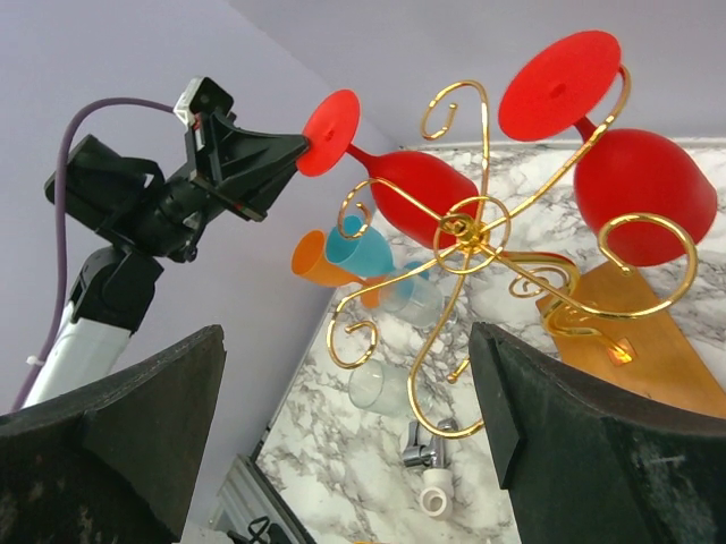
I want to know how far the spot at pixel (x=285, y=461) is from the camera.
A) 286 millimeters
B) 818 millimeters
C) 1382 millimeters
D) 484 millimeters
B)
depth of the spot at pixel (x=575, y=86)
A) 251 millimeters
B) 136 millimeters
A)
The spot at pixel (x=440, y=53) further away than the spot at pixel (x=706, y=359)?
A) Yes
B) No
A)
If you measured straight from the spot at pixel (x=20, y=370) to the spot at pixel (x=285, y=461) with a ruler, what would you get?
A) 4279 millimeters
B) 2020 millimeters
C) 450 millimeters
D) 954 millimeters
C)
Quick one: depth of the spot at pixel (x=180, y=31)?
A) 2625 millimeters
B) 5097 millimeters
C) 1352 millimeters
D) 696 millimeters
D)
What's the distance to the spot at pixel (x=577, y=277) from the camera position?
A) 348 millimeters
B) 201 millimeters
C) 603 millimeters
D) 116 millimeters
A)
